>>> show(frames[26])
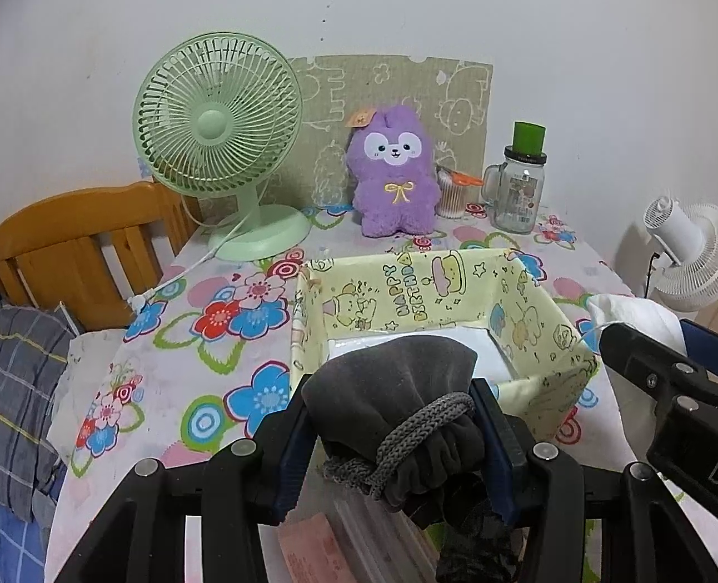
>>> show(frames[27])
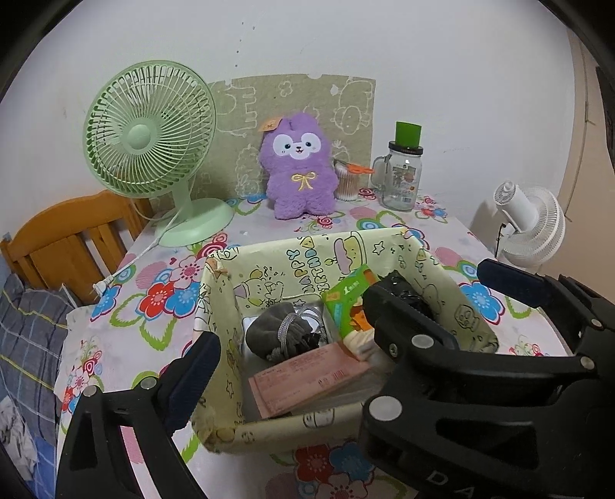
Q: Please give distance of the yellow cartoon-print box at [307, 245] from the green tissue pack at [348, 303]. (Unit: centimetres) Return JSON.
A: {"answer_cm": 6.1}
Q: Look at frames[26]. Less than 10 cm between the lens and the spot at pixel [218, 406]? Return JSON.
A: {"answer": false}
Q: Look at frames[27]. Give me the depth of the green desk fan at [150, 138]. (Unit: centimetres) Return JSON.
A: {"answer_cm": 22.2}
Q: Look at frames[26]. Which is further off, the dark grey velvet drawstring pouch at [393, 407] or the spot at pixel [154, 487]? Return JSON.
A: {"answer": "dark grey velvet drawstring pouch at [393, 407]"}
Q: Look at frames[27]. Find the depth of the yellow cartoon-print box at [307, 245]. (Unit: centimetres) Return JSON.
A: {"answer_cm": 21.0}
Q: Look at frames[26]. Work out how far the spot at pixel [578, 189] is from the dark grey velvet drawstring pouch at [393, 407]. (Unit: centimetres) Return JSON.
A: {"answer_cm": 75.9}
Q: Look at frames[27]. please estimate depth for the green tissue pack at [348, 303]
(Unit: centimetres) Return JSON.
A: {"answer_cm": 19.7}
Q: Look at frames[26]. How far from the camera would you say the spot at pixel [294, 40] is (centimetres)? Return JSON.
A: {"answer_cm": 45.3}
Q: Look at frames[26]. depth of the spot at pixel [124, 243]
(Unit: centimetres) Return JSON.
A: {"answer_cm": 61.7}
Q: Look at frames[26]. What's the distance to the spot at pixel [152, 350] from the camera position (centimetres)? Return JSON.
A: {"answer_cm": 34.2}
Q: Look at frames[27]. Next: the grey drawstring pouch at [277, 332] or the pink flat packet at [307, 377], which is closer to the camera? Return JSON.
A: {"answer": "pink flat packet"}
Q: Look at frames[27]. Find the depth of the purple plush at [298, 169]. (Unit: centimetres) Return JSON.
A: {"answer_cm": 39.8}
